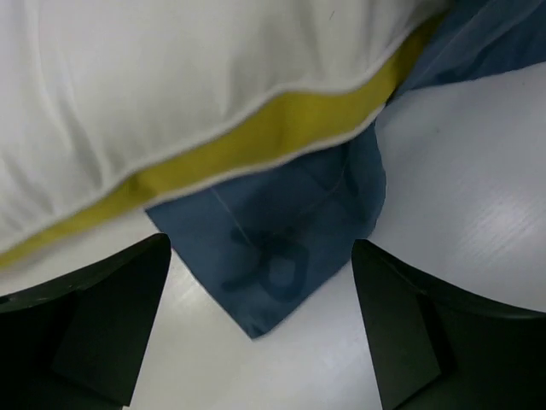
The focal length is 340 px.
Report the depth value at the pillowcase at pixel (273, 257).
It's 0.209 meters away.
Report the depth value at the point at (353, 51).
It's 0.119 meters away.
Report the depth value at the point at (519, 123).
It's 0.194 meters away.
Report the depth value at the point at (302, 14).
It's 0.112 meters away.
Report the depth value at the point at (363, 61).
It's 0.121 meters away.
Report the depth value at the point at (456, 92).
It's 0.197 meters away.
